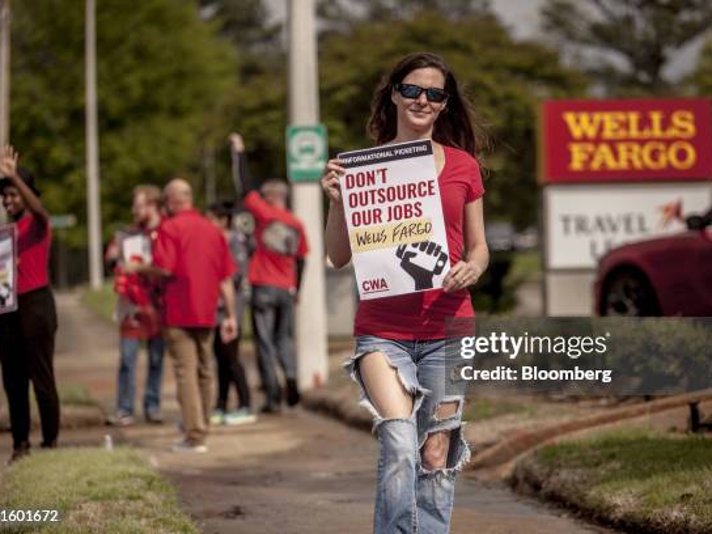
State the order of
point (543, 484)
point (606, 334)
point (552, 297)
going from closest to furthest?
1. point (606, 334)
2. point (543, 484)
3. point (552, 297)

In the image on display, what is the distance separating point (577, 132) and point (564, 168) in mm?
429

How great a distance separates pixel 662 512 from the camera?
6.61 metres

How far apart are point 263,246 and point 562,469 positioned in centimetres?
514

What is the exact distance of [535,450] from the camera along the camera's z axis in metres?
8.69

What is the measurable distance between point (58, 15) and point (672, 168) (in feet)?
151

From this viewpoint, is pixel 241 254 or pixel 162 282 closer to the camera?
pixel 162 282

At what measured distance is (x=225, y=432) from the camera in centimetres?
1175

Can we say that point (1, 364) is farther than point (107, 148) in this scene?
No

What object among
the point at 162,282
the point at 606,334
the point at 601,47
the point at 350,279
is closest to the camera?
the point at 606,334

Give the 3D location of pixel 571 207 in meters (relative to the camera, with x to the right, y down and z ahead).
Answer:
(2.43, -0.67, 17.04)

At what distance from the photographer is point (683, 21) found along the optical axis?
58268 millimetres

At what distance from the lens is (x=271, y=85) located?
26315 millimetres

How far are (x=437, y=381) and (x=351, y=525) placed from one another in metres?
2.22

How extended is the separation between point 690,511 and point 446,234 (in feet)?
6.45

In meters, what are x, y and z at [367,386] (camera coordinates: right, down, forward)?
(0.04, 0.41, 5.23)

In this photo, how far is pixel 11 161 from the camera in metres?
8.69

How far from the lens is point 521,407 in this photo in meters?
10.9

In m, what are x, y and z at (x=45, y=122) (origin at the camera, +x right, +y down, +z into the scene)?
(-12.57, -5.85, 61.33)

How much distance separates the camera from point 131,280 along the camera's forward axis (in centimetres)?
1275

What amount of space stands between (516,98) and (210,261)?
649 inches

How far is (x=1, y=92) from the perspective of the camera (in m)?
28.6
